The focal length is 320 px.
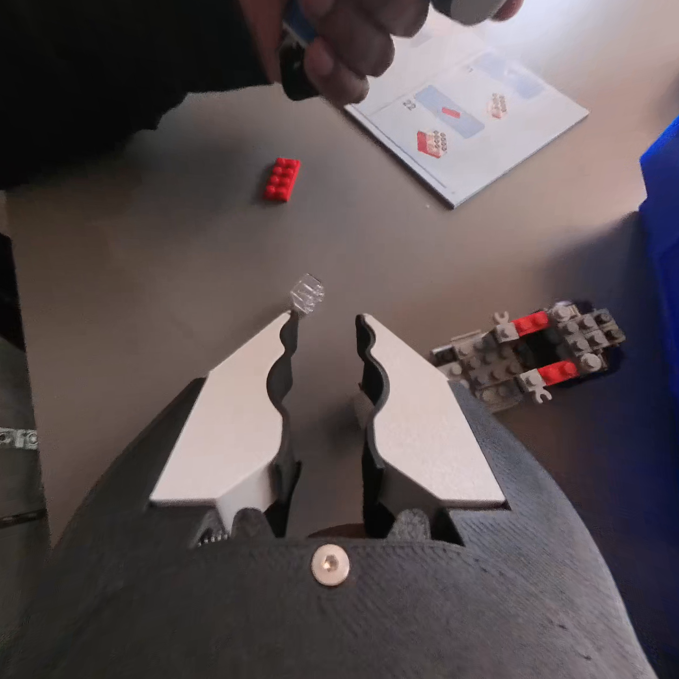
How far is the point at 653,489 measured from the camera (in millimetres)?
149

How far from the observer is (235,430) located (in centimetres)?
7.7

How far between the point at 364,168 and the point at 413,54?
0.385 ft

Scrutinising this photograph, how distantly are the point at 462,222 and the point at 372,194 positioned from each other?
60mm

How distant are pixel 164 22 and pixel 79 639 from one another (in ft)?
0.771

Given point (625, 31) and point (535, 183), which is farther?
point (625, 31)

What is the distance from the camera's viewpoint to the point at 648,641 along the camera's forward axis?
0.130m

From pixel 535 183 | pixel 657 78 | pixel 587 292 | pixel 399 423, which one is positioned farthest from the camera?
pixel 657 78

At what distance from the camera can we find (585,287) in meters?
0.185

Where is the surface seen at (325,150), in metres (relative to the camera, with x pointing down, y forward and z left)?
(-0.131, 0.225, 0.010)

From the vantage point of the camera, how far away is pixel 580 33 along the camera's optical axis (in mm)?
257

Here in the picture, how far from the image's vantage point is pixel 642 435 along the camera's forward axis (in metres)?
0.158

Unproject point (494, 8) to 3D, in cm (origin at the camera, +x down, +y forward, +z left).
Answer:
(-14.1, 14.2, -6.6)

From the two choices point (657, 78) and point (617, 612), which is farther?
point (657, 78)

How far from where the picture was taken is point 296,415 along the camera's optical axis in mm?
164

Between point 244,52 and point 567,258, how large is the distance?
213mm

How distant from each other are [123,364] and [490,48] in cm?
34.4

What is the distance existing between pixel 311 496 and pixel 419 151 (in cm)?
22.4

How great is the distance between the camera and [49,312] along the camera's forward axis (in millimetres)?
186

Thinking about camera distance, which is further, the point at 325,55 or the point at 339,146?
the point at 339,146

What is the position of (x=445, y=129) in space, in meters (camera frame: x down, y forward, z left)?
(-0.145, 0.226, -0.073)

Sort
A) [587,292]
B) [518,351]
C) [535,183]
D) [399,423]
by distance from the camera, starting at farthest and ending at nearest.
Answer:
[535,183] → [587,292] → [518,351] → [399,423]

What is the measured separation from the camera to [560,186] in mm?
209
